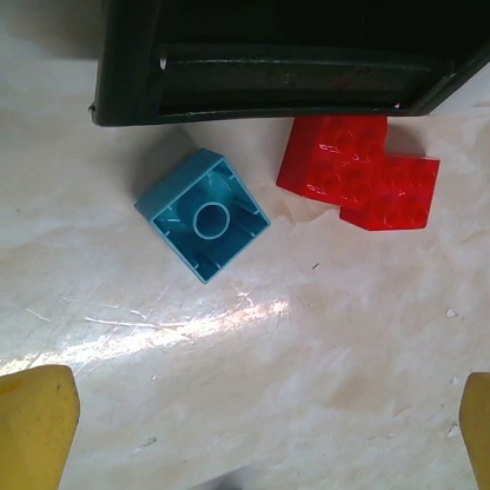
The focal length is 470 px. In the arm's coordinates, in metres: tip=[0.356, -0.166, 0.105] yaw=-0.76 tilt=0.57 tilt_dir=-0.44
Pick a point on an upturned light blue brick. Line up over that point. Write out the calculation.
Upturned light blue brick: pixel (205, 216)
Going straight down, the gripper lands at: (141, 257)
Offset right in the image ≈ 0.019 m
Offset up in the image ≈ 0.016 m
Image right, in the arm's axes = (cos(yaw), sin(yaw)) = (cos(-0.76), sin(-0.76)) = (0.725, -0.689)
Image up, in the arm's axes = (-sin(yaw), cos(yaw)) = (0.689, 0.725)
Move = offset right × image right + offset up × image up = 0.019 × (0.725, -0.689) + 0.016 × (0.689, 0.725) = (0.025, -0.001) m
New position = tip + move = (0.356, -0.166) + (0.025, -0.001) = (0.381, -0.167) m
Distance to move = √(0.025² + (-0.001)²) = 0.025 m
Lined up already (within 0.02 m)? 0.025 ≥ 0.02, so no
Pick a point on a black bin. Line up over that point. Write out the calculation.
Black bin: pixel (134, 54)
Going straight down, the gripper lands at: (141, 257)
Offset right in the image ≈ -0.010 m
Offset up in the image ≈ 0.066 m
Image right, in the arm's axes = (cos(yaw), sin(yaw)) = (cos(-0.76), sin(-0.76)) = (0.725, -0.689)
Image up, in the arm's axes = (-sin(yaw), cos(yaw)) = (0.689, 0.725)
Move = offset right × image right + offset up × image up = -0.010 × (0.725, -0.689) + 0.066 × (0.689, 0.725) = (0.038, 0.055) m
New position = tip + move = (0.356, -0.166) + (0.038, 0.055) = (0.394, -0.111) m
Distance to move = √(0.038² + 0.055²) = 0.067 m
Lined up already (within 0.02 m)? 0.067 ≥ 0.02, so no
